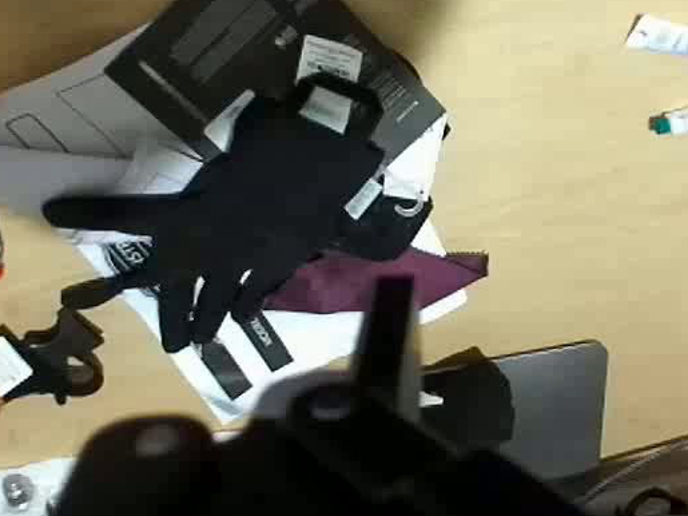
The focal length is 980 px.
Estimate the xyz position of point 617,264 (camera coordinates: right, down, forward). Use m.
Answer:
(0.212, 0.005, 0.740)

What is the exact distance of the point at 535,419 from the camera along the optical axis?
80.8 centimetres

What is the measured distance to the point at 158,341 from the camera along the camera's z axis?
72.7cm

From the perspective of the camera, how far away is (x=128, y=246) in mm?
657

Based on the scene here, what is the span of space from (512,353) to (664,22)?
0.295 metres

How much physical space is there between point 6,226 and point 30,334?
88 millimetres

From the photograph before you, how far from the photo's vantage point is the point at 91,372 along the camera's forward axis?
0.731 m

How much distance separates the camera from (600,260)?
736mm

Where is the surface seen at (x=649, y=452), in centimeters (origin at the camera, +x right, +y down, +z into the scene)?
(28.2, 18.1, 88.1)

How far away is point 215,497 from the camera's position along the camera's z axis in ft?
0.371

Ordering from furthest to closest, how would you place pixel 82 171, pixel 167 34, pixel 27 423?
pixel 27 423 > pixel 82 171 > pixel 167 34

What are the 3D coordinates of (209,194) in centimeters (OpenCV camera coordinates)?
(-7.9, -3.9, 60.7)

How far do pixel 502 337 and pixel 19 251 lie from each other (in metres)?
0.352

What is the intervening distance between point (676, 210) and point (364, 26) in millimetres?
291

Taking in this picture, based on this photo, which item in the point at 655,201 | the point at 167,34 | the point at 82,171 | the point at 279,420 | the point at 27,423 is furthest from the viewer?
the point at 27,423

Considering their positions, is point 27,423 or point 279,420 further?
point 27,423

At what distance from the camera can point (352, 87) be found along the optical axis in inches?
22.26

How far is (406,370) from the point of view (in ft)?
0.426

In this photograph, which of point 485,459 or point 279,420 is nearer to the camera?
point 485,459

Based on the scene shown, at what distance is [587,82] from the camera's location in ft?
2.082

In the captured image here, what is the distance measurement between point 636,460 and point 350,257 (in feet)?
1.282

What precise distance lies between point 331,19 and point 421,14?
57 mm

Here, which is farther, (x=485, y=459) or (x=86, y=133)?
(x=86, y=133)
